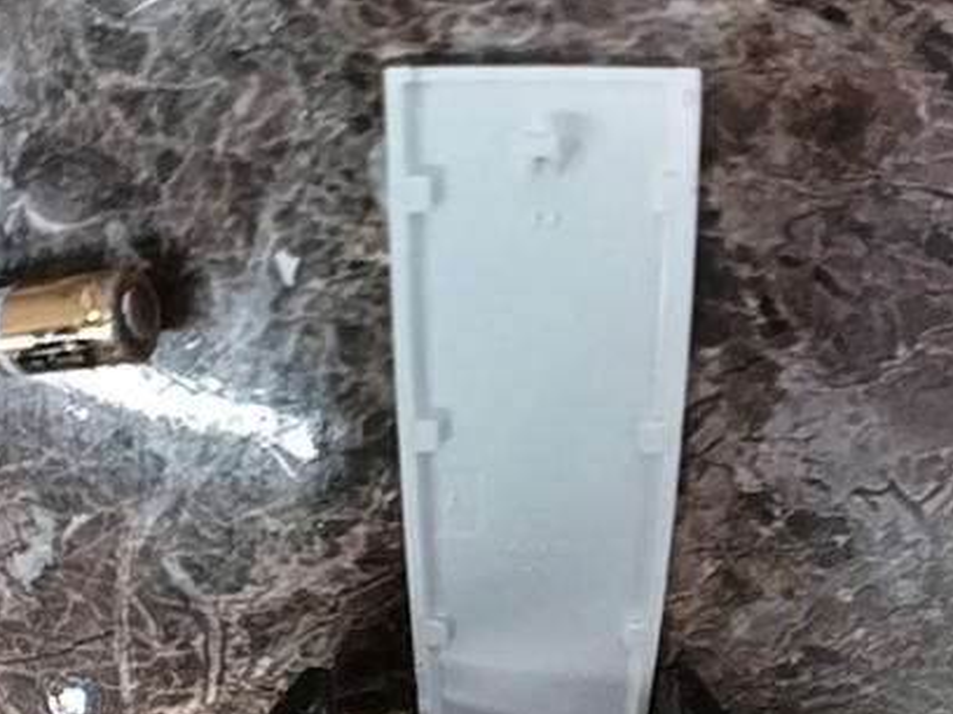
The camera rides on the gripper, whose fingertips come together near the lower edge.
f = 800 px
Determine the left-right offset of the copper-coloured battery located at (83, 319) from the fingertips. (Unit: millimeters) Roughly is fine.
42 mm left
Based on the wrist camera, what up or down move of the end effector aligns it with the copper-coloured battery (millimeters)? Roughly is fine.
53 mm up
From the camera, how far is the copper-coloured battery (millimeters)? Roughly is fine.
74 mm
